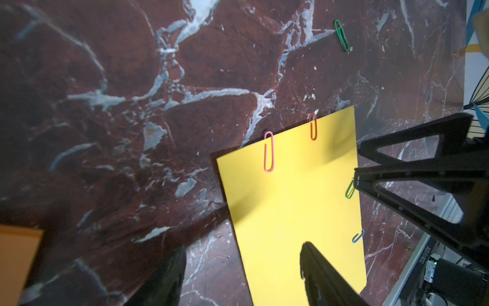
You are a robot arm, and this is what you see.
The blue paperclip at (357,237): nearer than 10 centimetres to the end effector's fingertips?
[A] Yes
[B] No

B

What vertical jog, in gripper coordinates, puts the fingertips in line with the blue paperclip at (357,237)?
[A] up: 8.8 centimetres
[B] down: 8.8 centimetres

B

